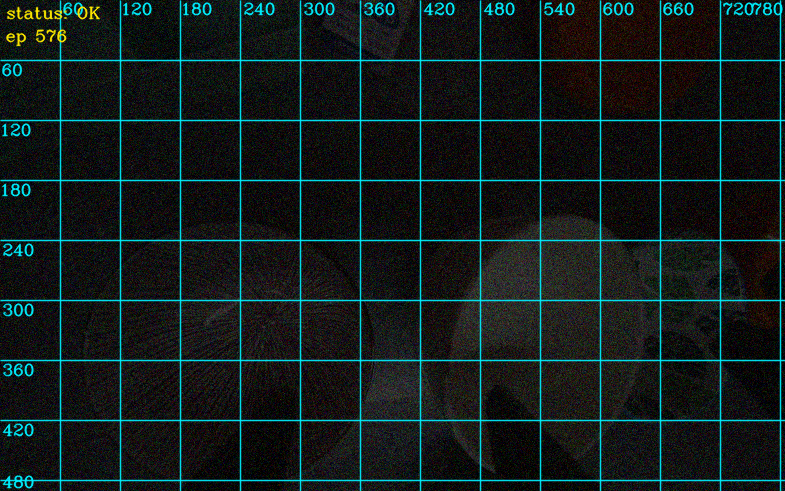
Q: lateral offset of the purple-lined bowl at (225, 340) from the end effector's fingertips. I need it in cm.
Roughly 9.2 cm to the left.
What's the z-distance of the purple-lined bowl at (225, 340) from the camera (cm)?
Estimated at 15.5 cm.
